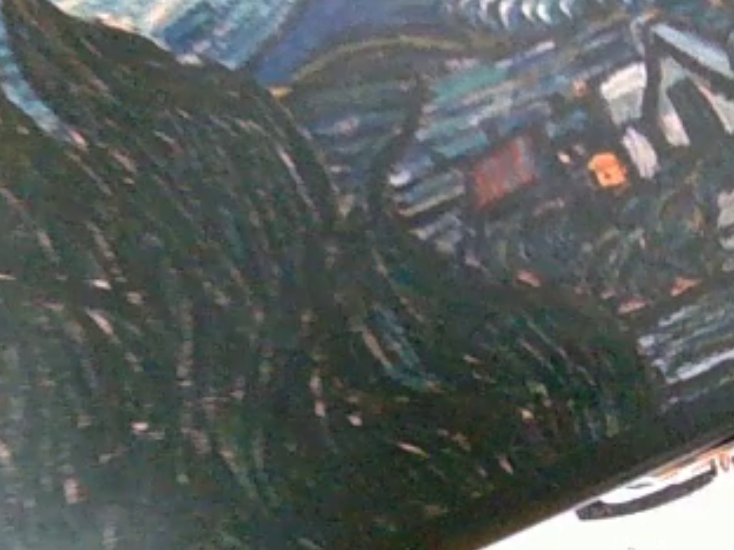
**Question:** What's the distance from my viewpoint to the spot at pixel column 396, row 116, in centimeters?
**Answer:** 9.4cm from the camera.

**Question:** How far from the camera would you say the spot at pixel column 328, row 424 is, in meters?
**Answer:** 0.093m.

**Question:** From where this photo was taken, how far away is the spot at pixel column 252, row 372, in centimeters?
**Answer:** It's about 9.4cm away.

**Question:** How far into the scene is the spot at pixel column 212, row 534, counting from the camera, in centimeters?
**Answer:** 9.4cm from the camera.

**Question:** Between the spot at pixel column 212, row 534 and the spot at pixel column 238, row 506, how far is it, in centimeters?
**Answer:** It comes to 0.4cm.

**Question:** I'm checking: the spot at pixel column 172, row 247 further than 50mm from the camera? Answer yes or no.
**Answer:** yes

